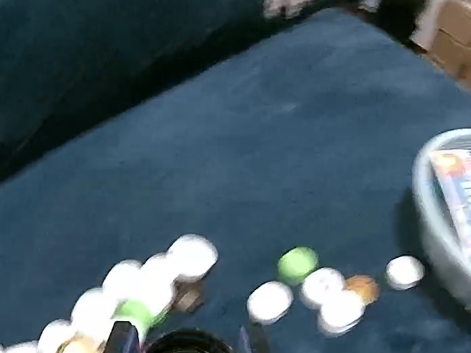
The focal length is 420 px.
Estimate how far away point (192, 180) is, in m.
0.47
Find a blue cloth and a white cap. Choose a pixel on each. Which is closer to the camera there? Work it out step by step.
Blue cloth: pixel (287, 146), depth ≈ 49.9 cm
White cap: pixel (271, 299), depth ≈ 35.2 cm
Depths: 35.2 < 49.9
Closer to the camera: white cap
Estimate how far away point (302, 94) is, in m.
0.58
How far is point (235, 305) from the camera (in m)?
0.35
